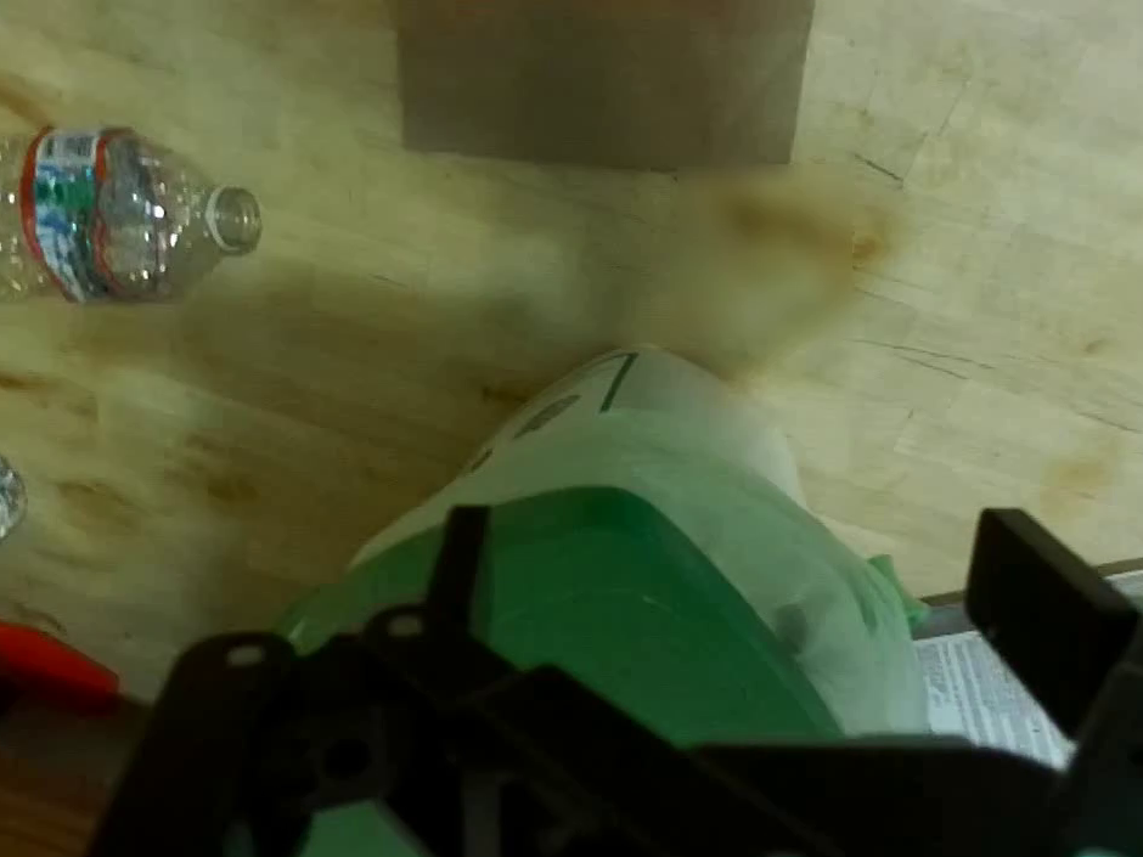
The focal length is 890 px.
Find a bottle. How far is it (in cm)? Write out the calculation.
Position in the image: (74, 214)
Edge pixels: (53, 129), (56, 293)
Size in pixels = sqrt((56 - 53)**2 + (293 - 129)**2) = 164 px
Actual size ~ 7.2 cm
Distance from the camera = focal length * actual size / size in pixels = 890 * 7.2 / 164 = 39.1 cm
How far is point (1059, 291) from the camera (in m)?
0.378
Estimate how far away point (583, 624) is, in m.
0.211
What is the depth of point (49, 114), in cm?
41.4
